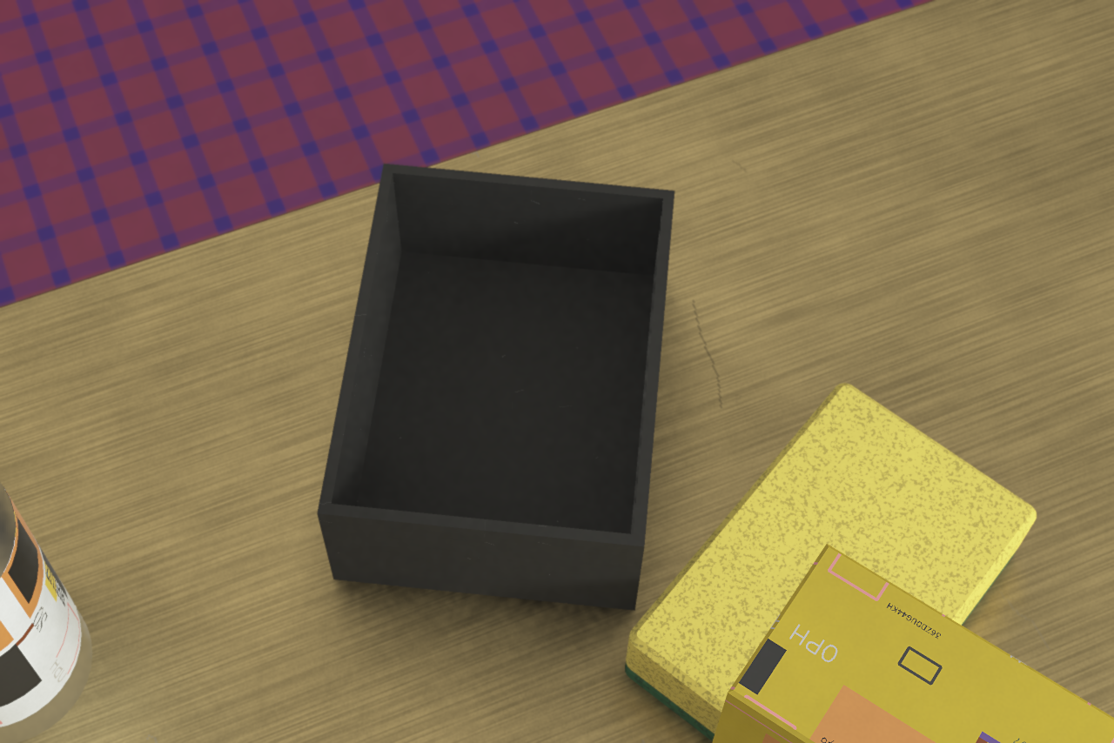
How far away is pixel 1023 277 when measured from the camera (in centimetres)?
57.6

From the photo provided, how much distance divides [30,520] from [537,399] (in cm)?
16.0

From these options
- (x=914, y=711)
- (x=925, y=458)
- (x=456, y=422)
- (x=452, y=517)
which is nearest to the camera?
(x=914, y=711)

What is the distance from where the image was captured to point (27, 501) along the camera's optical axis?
20.86 inches

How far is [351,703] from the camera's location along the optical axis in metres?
0.500

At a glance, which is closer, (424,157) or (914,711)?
(914,711)

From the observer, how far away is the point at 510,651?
1.668 feet

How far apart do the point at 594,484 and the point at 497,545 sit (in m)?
0.058

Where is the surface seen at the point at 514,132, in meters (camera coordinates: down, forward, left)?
(-0.244, 1.763, 0.043)

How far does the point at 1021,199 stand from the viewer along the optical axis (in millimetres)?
592

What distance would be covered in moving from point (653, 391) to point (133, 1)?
148.1 cm

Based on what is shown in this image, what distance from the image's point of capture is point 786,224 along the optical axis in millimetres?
585

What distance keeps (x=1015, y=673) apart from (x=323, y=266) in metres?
0.304

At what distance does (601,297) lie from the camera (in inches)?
22.27

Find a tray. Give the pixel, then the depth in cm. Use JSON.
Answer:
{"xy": [500, 388], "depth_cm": 54.8}

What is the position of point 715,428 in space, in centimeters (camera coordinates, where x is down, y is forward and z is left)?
(1.8, 54.6, -5.0)

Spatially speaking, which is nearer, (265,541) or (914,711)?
(914,711)

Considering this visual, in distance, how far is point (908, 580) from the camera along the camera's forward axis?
49.0cm
